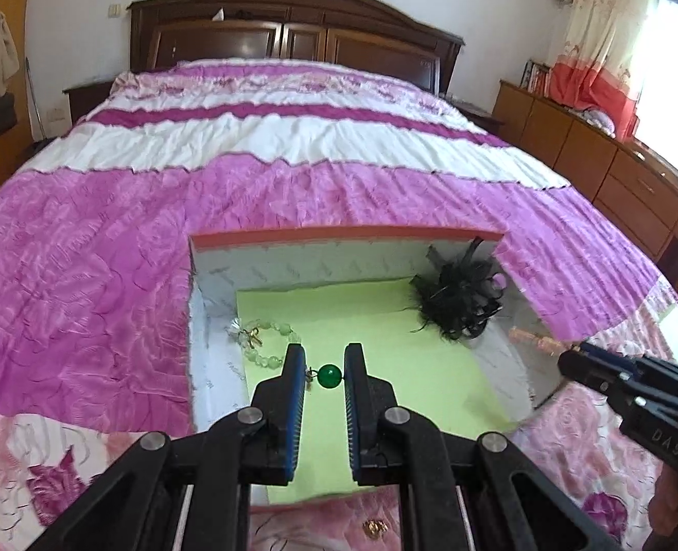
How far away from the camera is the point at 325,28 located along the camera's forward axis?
138.6cm

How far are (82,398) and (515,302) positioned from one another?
1.247ft

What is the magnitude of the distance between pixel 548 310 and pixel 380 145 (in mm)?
477

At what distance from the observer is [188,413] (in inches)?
7.11

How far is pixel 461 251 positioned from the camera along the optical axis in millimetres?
271

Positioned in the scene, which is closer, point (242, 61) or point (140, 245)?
point (140, 245)

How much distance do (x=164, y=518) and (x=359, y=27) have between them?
6.797 feet

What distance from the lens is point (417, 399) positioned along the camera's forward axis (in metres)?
0.224

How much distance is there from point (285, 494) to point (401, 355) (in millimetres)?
144

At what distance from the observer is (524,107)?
1.686 metres

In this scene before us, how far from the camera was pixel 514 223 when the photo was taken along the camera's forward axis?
481mm

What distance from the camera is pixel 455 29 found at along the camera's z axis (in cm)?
153.1

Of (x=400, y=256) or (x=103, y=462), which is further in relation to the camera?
(x=400, y=256)

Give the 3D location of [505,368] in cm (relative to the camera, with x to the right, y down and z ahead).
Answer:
(15.6, 8.6, 25.7)

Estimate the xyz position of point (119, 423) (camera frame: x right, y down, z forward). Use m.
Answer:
(-0.148, 0.101, 0.159)

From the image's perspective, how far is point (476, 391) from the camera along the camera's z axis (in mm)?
236

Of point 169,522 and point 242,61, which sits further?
point 242,61

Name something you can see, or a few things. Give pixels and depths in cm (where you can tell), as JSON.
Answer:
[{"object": "low dresser", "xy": [609, 165]}, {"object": "floral bedspread", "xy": [70, 267], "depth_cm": 22.4}, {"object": "open box", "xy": [343, 235], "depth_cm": 22.6}, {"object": "dark headboard", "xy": [297, 36], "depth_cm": 137.4}, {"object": "pale green bead bracelet", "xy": [271, 339]}]
